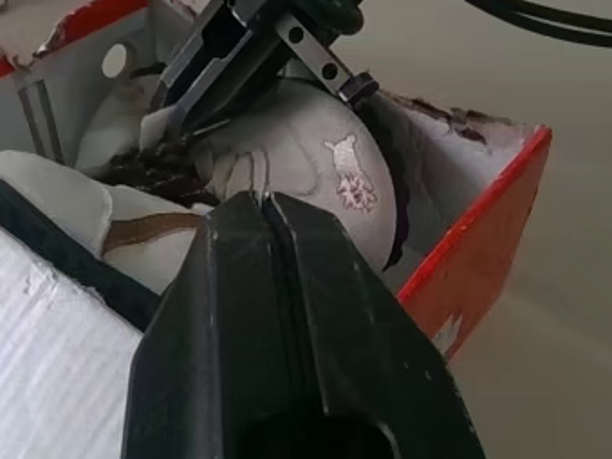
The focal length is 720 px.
- From where the camera stands, is the white shoes located at <338, 154> or the spot at <33, 0> closer?
- the white shoes located at <338, 154>
- Could you estimate how far the spot at <60, 197> is from the camera?
- approximately 20 cm
- I'd like the distance from the camera to the spot at <481, 356>.
- approximately 25 cm
- How much farther from the viewer is the spot at <0, 62> than the spot at <318, 226>?
- approximately 16 cm
- Which one is more distant from the lens: the spot at <313, 215> or the spot at <67, 49>?
- the spot at <67, 49>
- How much is the distance from the white shoes located at <338, 154> to the spot at <60, 197>?
- approximately 9 cm
